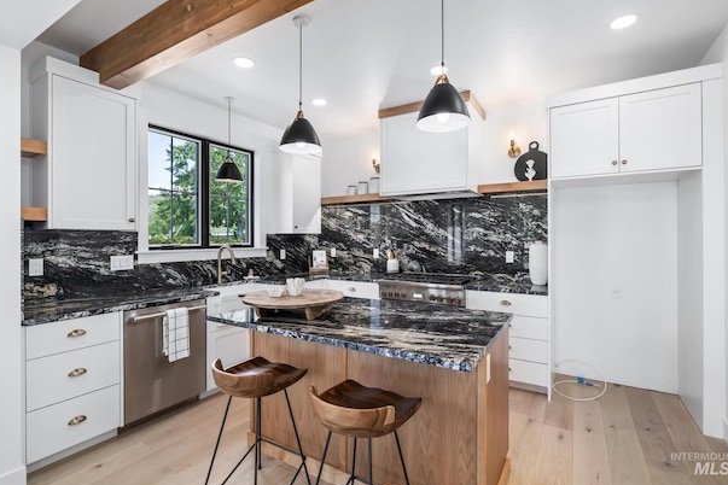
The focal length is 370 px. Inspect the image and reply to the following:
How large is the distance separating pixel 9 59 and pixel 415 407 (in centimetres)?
266

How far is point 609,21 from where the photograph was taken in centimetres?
218

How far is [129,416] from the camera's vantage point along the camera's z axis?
2525mm

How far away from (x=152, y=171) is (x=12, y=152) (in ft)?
4.32

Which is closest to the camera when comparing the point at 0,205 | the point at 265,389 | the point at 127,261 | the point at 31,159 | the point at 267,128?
the point at 265,389

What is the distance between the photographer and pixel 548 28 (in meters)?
2.28

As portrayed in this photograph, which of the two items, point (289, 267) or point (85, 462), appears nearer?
point (85, 462)

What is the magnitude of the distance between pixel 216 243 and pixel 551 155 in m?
3.23

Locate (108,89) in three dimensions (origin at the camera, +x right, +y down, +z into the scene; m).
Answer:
(-1.80, -1.07, 2.64)

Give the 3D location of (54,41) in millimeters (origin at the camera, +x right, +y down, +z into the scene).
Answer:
(-2064, -1344, 2511)

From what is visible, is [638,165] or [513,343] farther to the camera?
[513,343]

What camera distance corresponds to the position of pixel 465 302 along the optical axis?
3220 mm

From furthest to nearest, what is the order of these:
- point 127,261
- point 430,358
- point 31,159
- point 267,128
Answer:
point 267,128
point 127,261
point 31,159
point 430,358

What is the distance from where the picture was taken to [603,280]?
128 inches

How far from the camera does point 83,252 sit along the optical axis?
9.18 ft

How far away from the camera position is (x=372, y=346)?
1.47 meters

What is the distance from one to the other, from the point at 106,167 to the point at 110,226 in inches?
16.5

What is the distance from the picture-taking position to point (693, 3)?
1.99m

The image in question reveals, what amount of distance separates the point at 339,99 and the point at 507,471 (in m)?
3.15

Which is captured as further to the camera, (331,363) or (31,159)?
(31,159)

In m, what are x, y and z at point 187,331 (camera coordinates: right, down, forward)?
(-1.31, 0.66, 2.79)

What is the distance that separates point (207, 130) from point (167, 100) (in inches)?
17.0

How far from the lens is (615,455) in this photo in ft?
7.24
